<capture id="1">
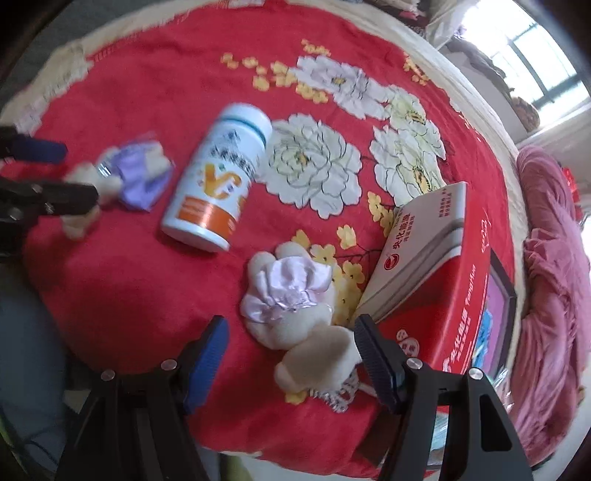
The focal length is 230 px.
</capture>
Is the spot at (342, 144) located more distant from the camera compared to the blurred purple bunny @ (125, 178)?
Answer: Yep
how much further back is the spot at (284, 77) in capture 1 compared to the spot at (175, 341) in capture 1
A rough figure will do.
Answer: Approximately 9 centimeters
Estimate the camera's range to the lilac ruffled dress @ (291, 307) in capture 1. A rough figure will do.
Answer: Approximately 13 centimeters
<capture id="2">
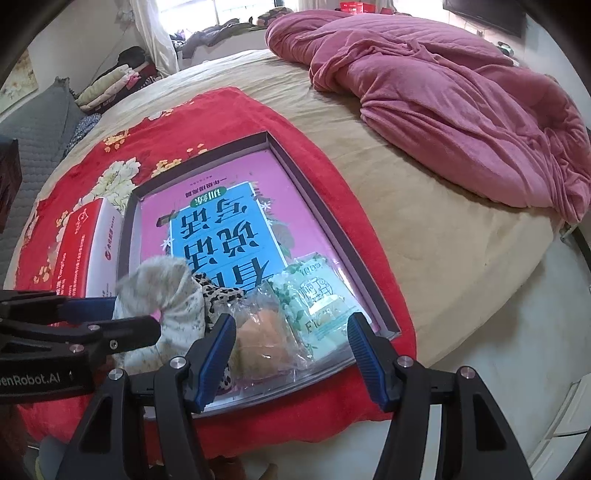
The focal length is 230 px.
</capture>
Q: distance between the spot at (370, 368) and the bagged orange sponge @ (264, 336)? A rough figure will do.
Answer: Approximately 7 centimeters
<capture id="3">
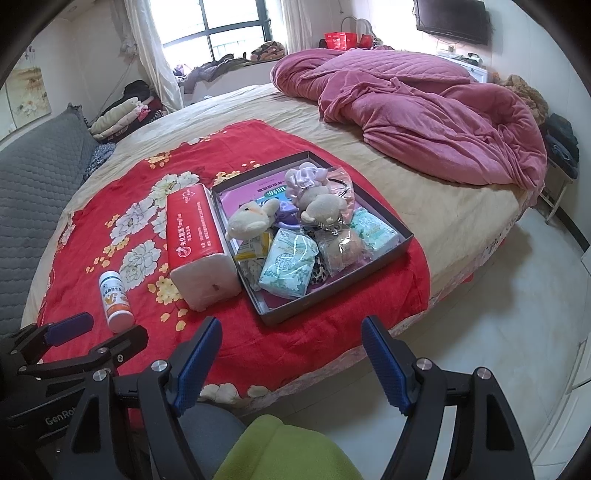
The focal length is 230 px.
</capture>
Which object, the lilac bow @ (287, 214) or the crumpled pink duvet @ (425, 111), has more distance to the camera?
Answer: The crumpled pink duvet
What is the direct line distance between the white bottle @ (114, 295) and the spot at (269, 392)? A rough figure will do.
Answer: Approximately 28 centimeters
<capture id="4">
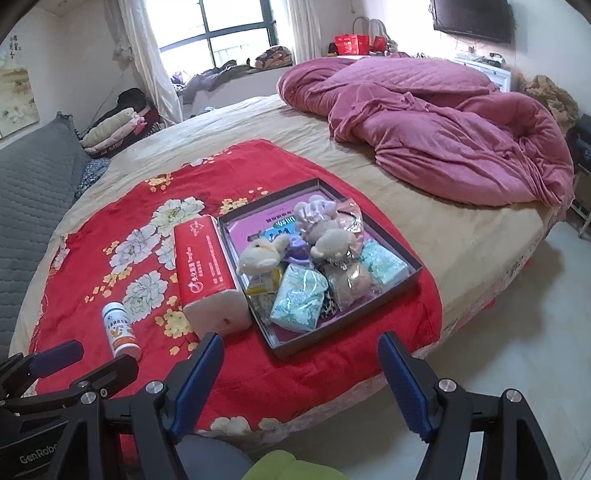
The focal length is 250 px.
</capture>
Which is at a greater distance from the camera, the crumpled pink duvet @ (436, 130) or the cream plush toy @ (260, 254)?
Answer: The crumpled pink duvet
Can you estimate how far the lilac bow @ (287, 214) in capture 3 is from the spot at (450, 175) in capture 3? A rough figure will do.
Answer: Approximately 38 centimeters
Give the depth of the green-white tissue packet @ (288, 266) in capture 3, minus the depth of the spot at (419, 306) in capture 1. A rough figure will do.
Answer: 14 centimeters
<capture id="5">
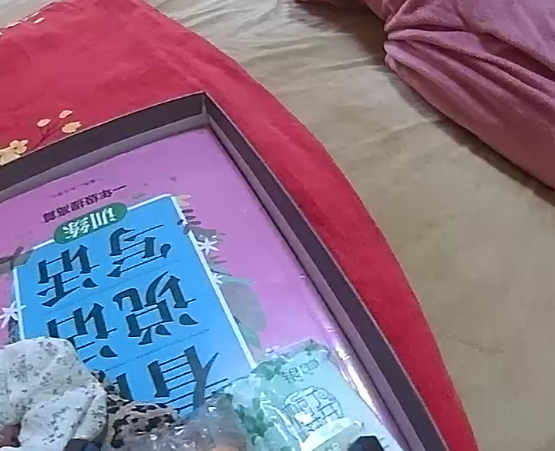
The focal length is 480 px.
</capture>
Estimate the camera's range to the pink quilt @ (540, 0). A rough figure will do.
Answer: Approximately 30 centimeters
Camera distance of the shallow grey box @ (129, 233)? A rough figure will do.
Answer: Approximately 28 centimeters
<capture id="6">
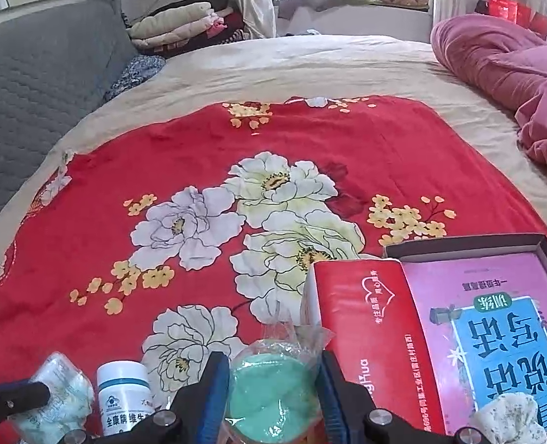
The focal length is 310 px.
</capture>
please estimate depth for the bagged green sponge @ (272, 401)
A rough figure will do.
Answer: Approximately 10 centimeters
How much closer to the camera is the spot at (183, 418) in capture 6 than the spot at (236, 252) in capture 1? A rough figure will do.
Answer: 9 centimeters
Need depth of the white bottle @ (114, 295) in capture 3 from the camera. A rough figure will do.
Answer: Approximately 27 centimeters
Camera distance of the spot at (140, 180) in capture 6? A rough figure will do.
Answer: Approximately 49 centimeters
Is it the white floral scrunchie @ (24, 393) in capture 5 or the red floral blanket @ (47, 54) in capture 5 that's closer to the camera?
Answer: The white floral scrunchie
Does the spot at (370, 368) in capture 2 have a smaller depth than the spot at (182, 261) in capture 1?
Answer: Yep
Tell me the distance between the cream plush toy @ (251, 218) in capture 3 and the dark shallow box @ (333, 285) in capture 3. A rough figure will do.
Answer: Approximately 12 centimeters
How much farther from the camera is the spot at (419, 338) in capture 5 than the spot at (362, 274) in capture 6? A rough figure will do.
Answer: 3 centimeters
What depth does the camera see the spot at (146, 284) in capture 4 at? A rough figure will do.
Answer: Approximately 40 centimeters
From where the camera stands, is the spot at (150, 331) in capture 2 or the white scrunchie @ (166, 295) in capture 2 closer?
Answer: The spot at (150, 331) in capture 2
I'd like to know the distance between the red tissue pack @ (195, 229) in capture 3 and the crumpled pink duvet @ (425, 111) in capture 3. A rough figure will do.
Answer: Approximately 54 centimeters
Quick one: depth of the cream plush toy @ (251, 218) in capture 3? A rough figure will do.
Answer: Approximately 24 centimeters
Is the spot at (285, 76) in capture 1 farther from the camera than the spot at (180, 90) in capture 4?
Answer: Nope
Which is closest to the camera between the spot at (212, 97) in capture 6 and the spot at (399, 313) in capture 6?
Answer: The spot at (399, 313) in capture 6
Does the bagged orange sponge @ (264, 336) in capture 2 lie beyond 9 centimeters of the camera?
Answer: Yep
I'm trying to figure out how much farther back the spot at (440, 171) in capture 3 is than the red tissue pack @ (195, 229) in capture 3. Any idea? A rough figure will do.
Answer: Approximately 12 centimeters
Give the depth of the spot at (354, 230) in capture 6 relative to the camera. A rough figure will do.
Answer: Approximately 34 centimeters
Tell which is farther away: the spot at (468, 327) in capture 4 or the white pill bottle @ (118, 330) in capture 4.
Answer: The spot at (468, 327) in capture 4
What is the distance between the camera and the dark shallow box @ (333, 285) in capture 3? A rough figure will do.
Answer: Approximately 25 centimeters
